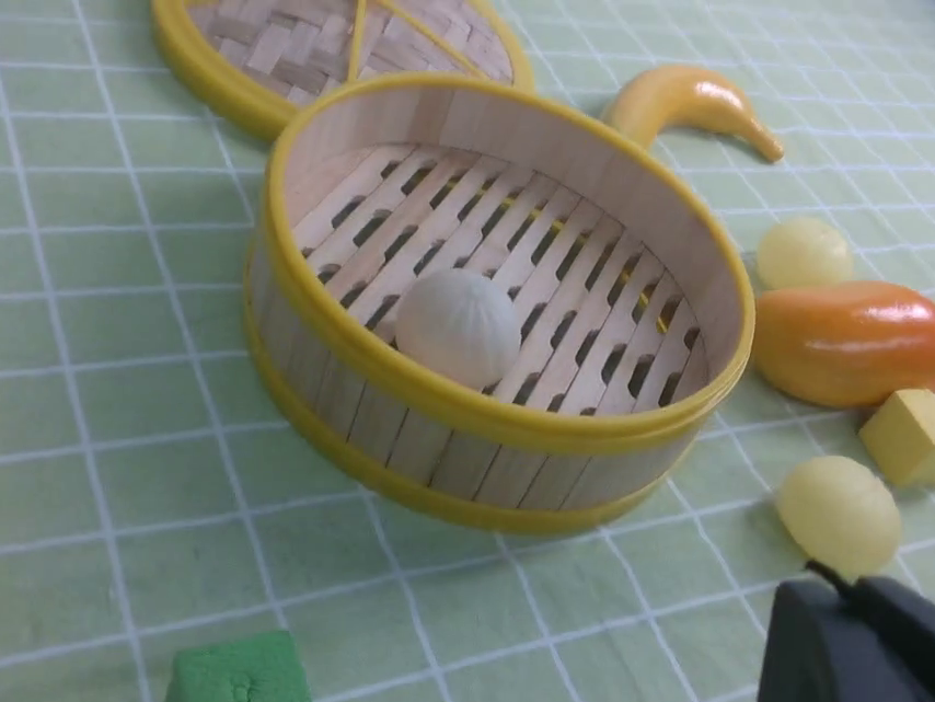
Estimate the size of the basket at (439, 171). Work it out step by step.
Real span ≈ 19.6 cm
Edges: (257, 229), (731, 387)
Span in pixels = sqrt((731 - 257)^2 + (387 - 229)^2) = 500 px
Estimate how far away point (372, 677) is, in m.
0.34
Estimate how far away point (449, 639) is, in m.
0.36
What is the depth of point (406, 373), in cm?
34.5
